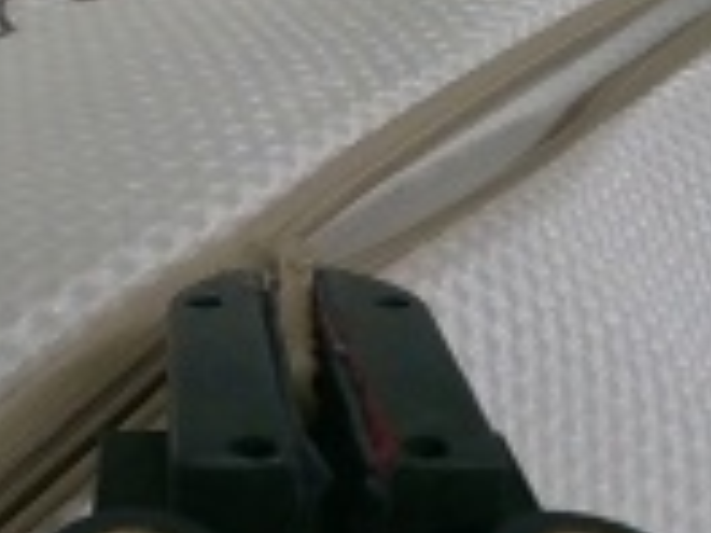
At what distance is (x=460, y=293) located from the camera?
0.517 ft

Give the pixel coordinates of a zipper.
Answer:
(649, 8)

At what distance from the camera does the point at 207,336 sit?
0.316 ft

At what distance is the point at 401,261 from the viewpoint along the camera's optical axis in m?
0.156

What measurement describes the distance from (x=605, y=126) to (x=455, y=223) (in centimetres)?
3.6

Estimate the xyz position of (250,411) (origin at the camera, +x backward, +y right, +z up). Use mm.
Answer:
(-85, -8, -11)

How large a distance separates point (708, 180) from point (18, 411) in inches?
4.95

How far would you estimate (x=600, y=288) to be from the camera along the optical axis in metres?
0.173

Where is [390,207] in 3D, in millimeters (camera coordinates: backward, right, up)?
(-162, 4, 8)

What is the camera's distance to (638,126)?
19.3cm

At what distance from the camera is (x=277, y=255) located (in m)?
0.137

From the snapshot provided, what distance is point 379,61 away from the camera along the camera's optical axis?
0.574 ft

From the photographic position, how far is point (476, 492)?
77mm
